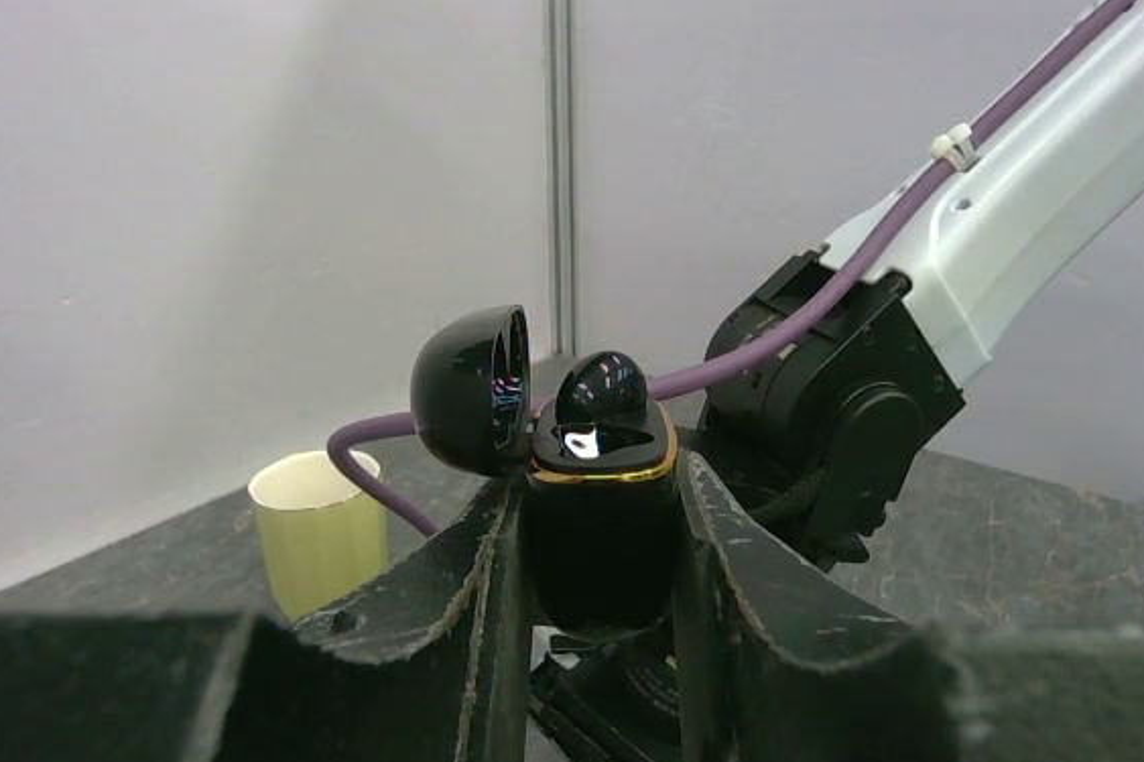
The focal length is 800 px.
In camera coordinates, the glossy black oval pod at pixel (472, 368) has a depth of 4.3in.
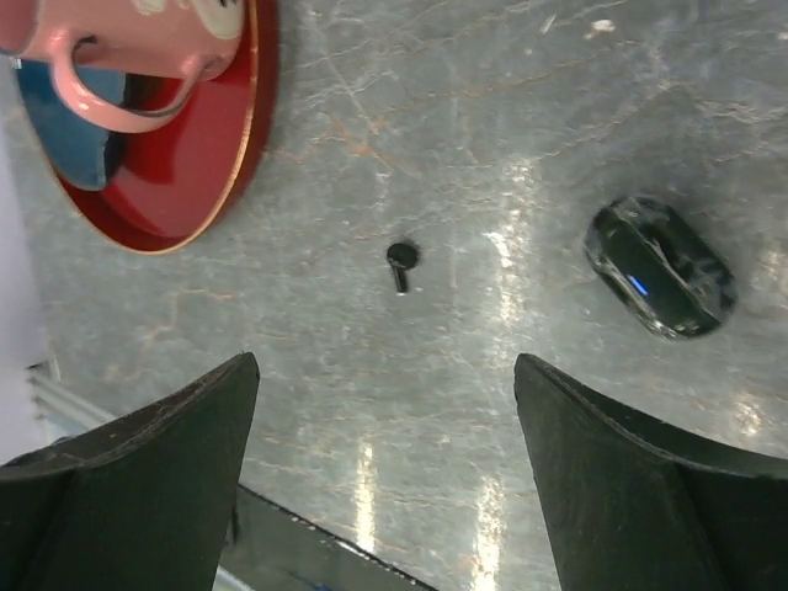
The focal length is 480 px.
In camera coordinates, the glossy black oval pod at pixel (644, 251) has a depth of 7.6in.
